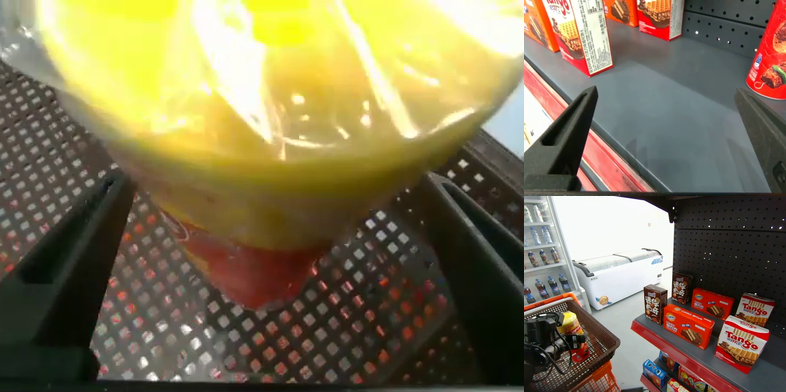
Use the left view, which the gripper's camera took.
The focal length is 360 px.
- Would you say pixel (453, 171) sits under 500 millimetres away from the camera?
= yes
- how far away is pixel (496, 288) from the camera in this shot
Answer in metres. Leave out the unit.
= 0.090
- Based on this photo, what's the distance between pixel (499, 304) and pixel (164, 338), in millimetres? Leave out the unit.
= 188
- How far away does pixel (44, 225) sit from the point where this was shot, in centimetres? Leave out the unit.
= 23.8
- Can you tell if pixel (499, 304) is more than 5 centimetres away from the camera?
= yes
